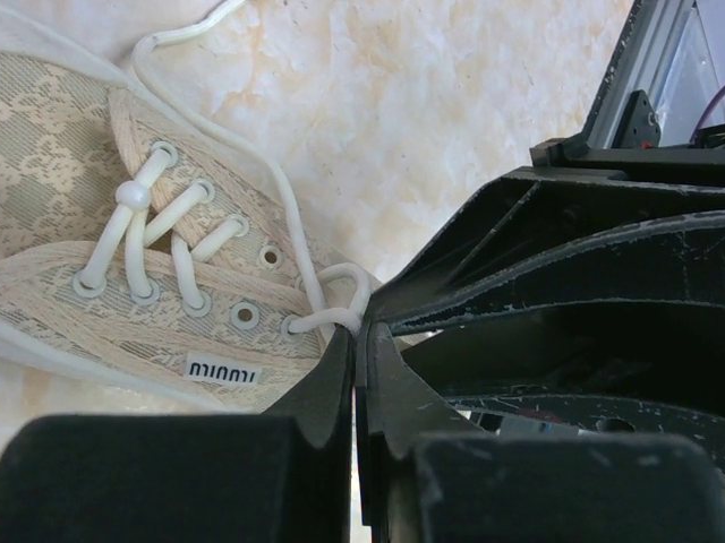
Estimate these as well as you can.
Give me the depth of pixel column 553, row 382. 141 mm
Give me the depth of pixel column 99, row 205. 158 mm
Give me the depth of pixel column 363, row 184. 276 mm
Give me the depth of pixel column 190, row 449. 32 mm
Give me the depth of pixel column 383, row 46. 282 mm
